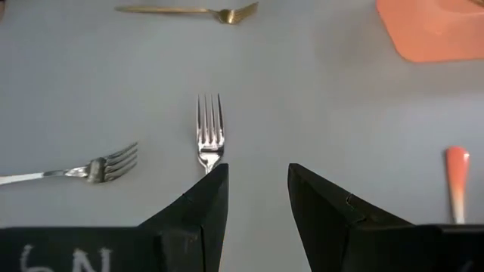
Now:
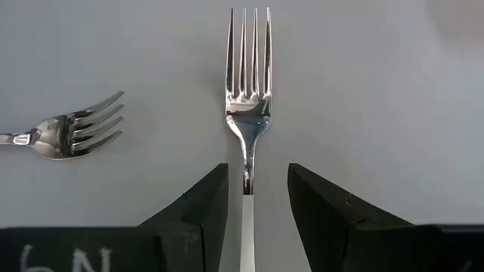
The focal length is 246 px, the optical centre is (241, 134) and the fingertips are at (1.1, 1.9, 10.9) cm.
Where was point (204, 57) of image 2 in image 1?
[183, 120]
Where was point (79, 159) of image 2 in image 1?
[110, 183]
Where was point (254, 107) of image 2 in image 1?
[215, 147]
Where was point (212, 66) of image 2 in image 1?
[186, 126]
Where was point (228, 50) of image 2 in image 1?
[196, 117]
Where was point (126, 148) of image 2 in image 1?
[140, 176]
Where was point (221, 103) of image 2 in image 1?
[195, 146]
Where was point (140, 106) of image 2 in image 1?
[147, 150]
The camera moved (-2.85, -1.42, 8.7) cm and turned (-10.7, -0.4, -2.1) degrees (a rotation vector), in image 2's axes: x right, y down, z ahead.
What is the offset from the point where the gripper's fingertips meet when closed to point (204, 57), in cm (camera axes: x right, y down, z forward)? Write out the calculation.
Same point in image 1: (183, 120)
Lens distortion: small, but there's too little parallax to triangulate reliably
Depth ~ 13.9 cm
Right of the camera = (x - centre x) * depth / focal length = (204 - 241) * 13.9 / 246 = -2.1 cm
Down from the camera = (y - centre y) * depth / focal length = (57 - 134) * 13.9 / 246 = -4.4 cm
From the fingertips = (right, down, depth) - fingertips = (-2.1, -4.4, 13.9) - (1.1, 1.9, 10.9) = (-3.2, -6.3, 3.0) cm
Is that point where the fingertips would close? no
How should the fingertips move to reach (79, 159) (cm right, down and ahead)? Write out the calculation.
Same point in image 1: (110, 183)
Lens distortion: small
With the camera's turn undone = (110, 183) rotated by (10.7, 0.4, 2.1) degrees = (114, 132)
Disparity in x = 114 - 79 = 35 px
Pixels from centre = 114 - 241 = -127 px
Depth = (focal length * move right - pixels from centre * move ahead) / disparity = (246 * (-2.85) - (-127) * 8.7) / 35 = (-701.1 - (-1104.9)) / 35 = 403.8 / 35 = 11.5 cm
Right of the camera = (x - centre x) * depth / focal length = (79 - 241) * 11.5 / 246 = -7.6 cm
Down from the camera = (y - centre y) * depth / focal length = (159 - 134) * 11.5 / 246 = 1.2 cm
From the fingertips = (right, down, depth) - fingertips = (-7.6, 1.2, 11.5) - (1.1, 1.9, 10.9) = (-8.7, -0.7, 0.6) cm
Is that point where the fingertips would close? no
